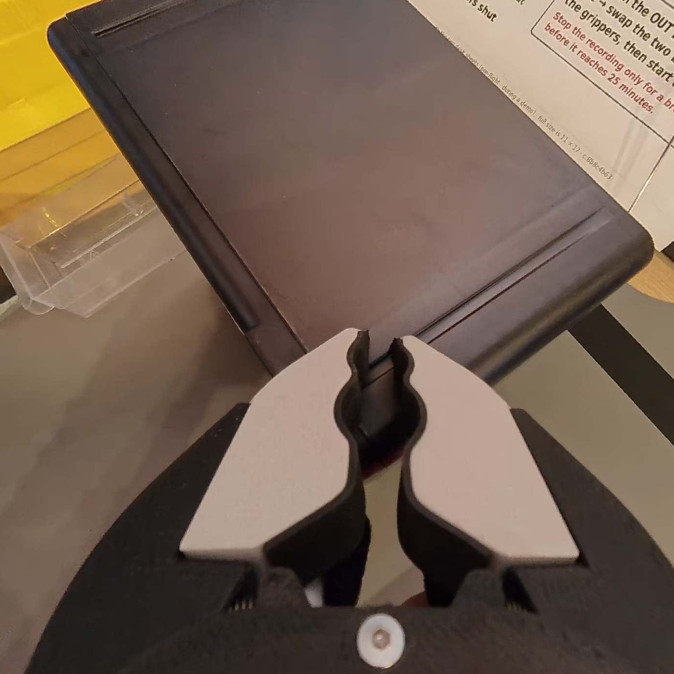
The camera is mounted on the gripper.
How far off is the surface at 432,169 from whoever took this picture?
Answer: 17.3 centimetres or so.
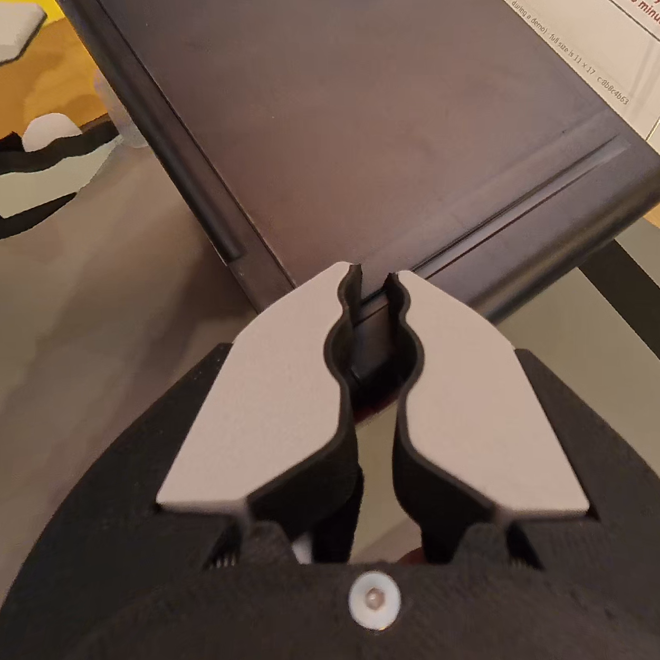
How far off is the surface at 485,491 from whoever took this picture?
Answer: 6.5 centimetres or so.
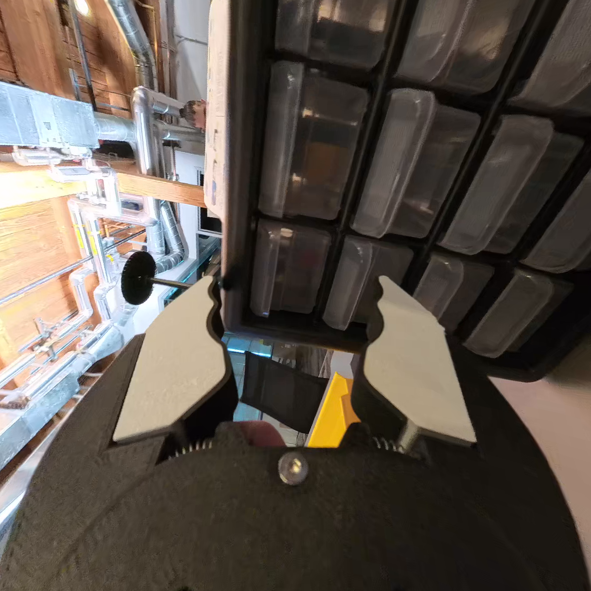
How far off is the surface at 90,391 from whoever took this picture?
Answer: 6.7 centimetres or so.
